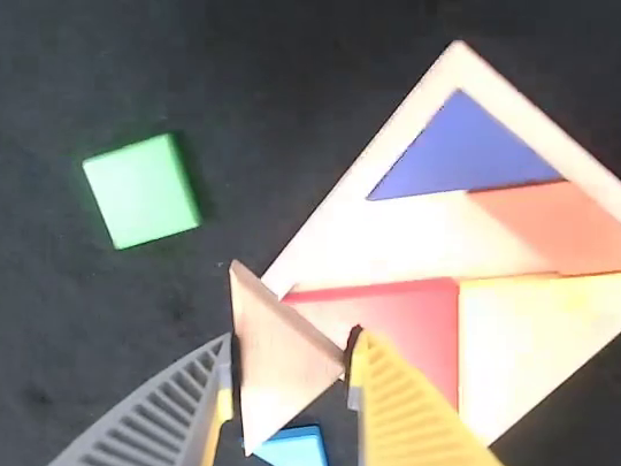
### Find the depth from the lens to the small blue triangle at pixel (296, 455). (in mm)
229 millimetres

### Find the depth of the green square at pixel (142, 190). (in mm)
194 millimetres

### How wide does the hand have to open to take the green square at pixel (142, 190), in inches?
1.4 inches

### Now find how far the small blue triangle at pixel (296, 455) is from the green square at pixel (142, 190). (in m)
0.130 metres

